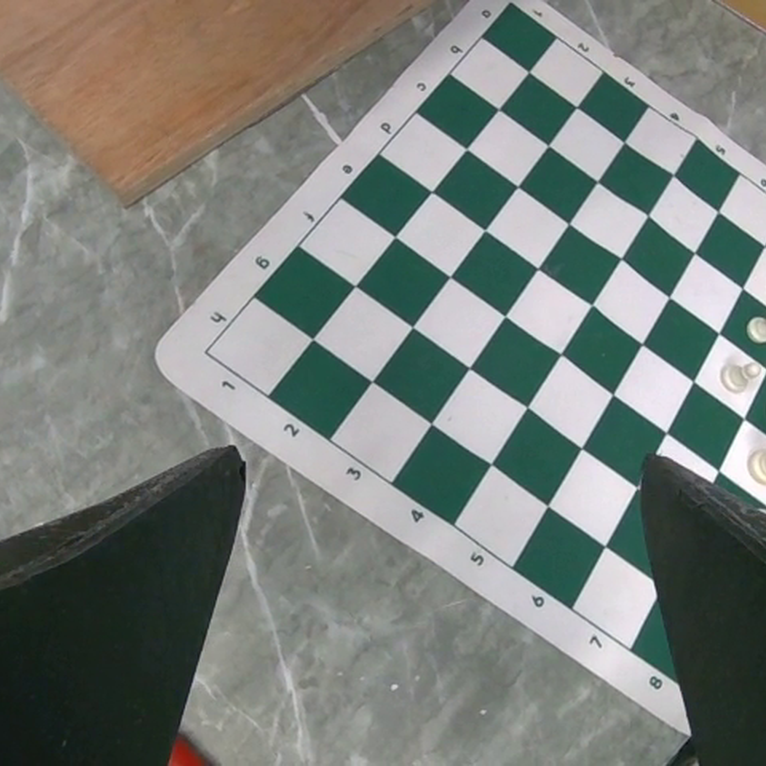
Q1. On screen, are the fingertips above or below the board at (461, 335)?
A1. The fingertips appear below the board at (461, 335) in the photo.

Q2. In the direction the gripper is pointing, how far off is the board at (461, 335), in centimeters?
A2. I'd say 17.5 centimeters.

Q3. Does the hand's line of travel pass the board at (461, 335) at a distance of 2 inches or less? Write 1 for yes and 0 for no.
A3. 0

